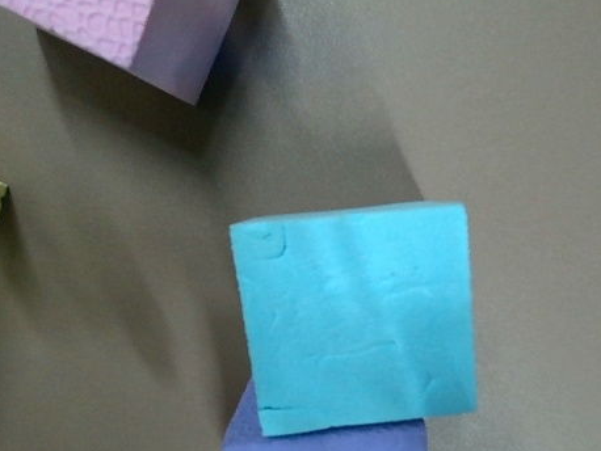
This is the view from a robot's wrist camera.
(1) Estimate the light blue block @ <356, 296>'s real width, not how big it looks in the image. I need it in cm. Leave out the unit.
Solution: 5.9
